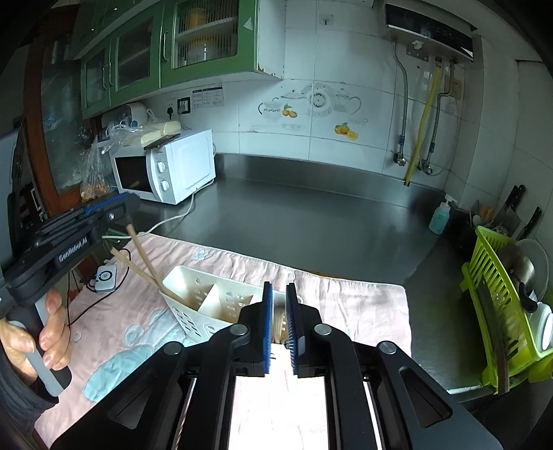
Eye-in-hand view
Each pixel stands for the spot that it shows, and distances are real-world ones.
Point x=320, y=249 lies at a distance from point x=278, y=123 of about fifty-nine centimetres.
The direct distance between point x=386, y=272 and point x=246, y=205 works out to fifty-four centimetres.
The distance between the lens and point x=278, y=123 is eighty-three centimetres.
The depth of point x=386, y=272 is fifty-two centimetres.
